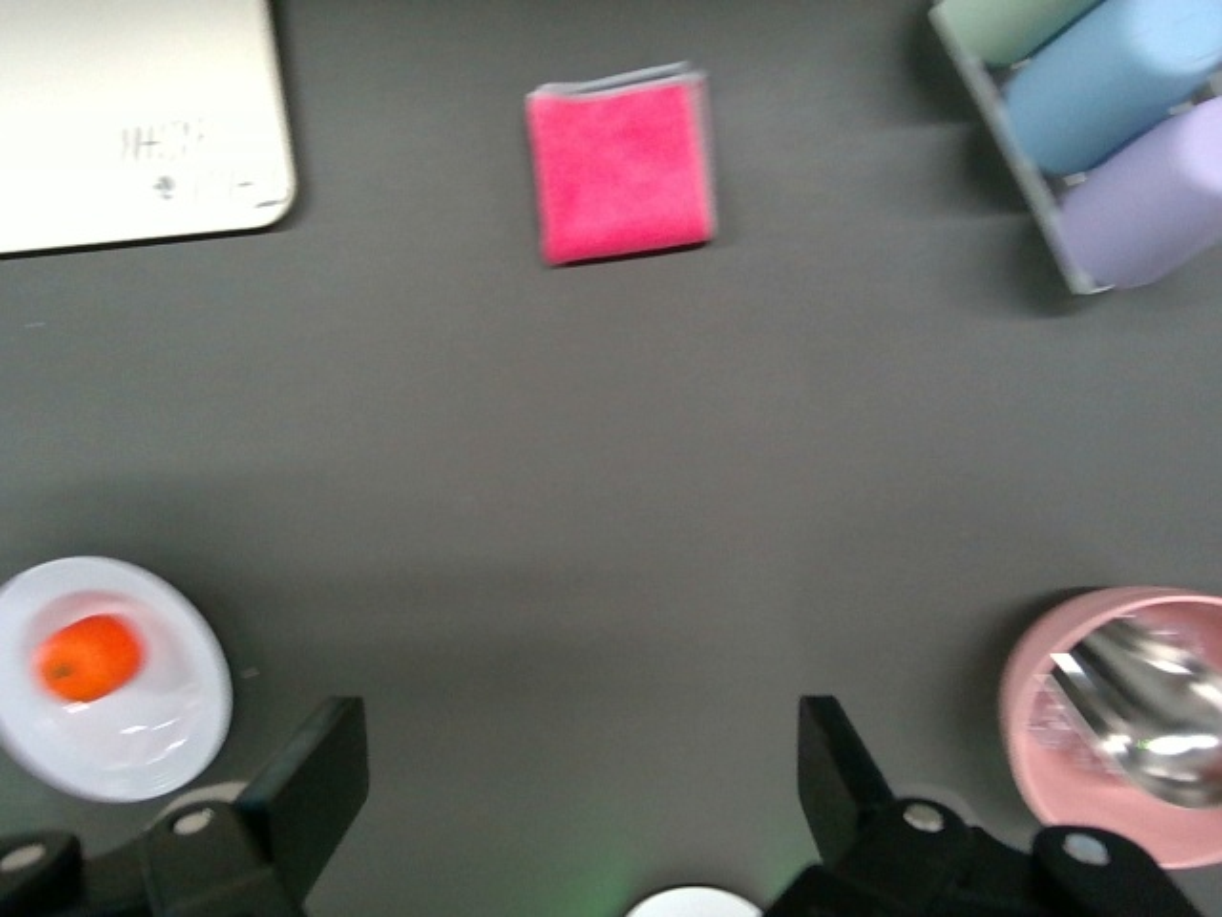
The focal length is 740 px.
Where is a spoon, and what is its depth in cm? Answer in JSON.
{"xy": [1148, 696], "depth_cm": 50.0}
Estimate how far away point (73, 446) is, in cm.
61.9
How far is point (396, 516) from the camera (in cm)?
59.9
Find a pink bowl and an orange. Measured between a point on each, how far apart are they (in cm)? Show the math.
Pink bowl: at (1062, 791), depth ≈ 53.8 cm
Orange: at (86, 660), depth ≈ 59.4 cm
Difference across the image ≈ 76.3 cm
Depth difference = 59.4 - 53.8 = 5.6 cm
Straight-line distance = sqrt(difference across the image^2 + depth difference^2) = sqrt(76.3^2 + 5.6^2) = 76.5 cm
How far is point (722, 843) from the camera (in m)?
0.620
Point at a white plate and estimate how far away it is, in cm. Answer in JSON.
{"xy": [128, 746], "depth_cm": 64.6}
